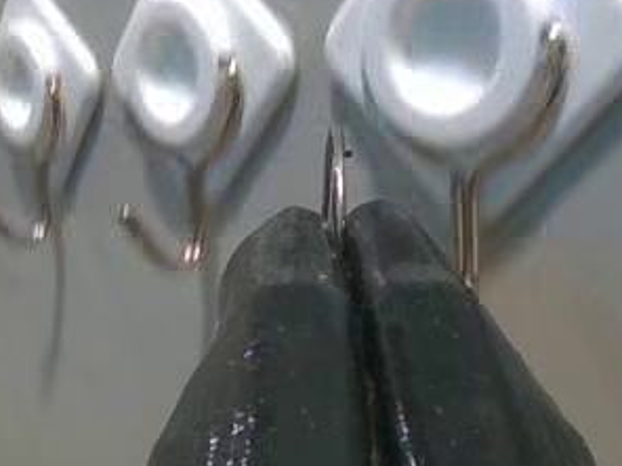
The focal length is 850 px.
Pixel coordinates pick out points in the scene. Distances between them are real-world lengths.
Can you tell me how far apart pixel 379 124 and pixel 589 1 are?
0.039 m

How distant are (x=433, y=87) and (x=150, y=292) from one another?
94 mm

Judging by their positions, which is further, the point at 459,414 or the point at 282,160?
the point at 282,160

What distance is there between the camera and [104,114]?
0.195m

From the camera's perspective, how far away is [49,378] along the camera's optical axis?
23.5 centimetres

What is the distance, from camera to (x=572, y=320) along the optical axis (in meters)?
0.124

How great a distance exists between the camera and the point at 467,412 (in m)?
0.064

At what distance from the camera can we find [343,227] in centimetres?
10.3

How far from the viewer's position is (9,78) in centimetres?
21.4

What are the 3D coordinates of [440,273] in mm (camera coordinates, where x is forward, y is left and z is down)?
(82, -12, 4)

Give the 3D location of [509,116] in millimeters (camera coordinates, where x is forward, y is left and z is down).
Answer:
(118, -27, -16)

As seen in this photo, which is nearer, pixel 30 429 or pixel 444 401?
pixel 444 401

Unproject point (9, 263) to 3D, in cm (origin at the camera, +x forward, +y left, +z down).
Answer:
(24.0, 8.6, 0.9)

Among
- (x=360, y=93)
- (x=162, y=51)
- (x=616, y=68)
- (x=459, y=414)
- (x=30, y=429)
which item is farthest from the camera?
(x=30, y=429)

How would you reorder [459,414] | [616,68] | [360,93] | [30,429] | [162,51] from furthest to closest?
[30,429], [162,51], [360,93], [616,68], [459,414]

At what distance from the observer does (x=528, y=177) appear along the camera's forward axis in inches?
4.85

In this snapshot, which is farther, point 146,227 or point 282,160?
point 146,227

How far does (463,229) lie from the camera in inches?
5.28

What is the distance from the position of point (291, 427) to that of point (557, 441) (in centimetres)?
2.0

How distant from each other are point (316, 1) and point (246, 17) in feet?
0.050

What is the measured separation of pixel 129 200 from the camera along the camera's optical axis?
0.193 m
